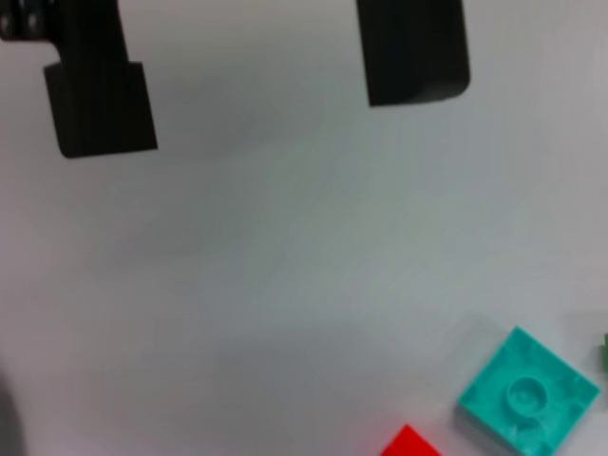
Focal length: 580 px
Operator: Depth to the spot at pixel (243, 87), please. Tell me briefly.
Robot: It's roughly 241 mm from the lens.
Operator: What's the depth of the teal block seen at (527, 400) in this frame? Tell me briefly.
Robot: Roughly 188 mm.
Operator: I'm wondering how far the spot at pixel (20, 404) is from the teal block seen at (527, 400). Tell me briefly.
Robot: They're about 179 mm apart.
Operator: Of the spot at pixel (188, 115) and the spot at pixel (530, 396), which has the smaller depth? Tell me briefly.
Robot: Looks like the spot at pixel (530, 396).
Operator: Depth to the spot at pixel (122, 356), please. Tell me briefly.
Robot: About 217 mm.
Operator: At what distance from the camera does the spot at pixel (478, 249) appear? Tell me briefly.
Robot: Maybe 210 mm.
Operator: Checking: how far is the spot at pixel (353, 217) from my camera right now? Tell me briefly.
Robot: Around 220 mm.
